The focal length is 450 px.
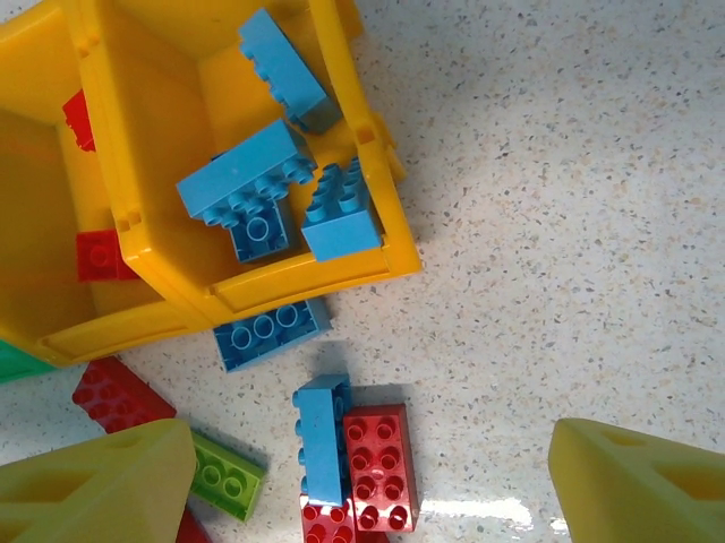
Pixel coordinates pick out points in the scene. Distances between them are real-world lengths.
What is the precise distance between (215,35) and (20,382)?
0.29m

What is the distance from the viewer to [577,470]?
0.08 meters

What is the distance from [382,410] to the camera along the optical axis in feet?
0.80

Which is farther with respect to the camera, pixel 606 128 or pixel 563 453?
pixel 606 128

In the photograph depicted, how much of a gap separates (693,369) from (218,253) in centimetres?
25.0

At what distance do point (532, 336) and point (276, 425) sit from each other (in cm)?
16.1

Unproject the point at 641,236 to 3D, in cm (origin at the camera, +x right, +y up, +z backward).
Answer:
(13.8, 1.9, -21.8)

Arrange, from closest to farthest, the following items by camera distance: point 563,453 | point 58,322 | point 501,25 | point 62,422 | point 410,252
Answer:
point 563,453
point 410,252
point 501,25
point 58,322
point 62,422

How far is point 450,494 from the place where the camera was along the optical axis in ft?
0.81

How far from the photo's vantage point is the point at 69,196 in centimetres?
30.9

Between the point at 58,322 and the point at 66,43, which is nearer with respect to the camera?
the point at 66,43

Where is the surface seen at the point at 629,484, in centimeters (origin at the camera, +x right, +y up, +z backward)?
(4.0, -3.2, -6.6)

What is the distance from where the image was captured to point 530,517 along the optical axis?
0.769 ft

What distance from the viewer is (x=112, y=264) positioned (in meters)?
0.28

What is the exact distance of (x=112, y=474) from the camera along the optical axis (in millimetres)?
67

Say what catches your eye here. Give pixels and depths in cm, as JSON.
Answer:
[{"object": "flat blue brick", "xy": [272, 332], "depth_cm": 24.8}, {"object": "narrow blue brick", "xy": [323, 436], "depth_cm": 23.3}, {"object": "square red brick", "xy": [380, 464], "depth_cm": 23.4}]

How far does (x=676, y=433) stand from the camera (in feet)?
0.71

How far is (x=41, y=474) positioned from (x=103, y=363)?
258 mm
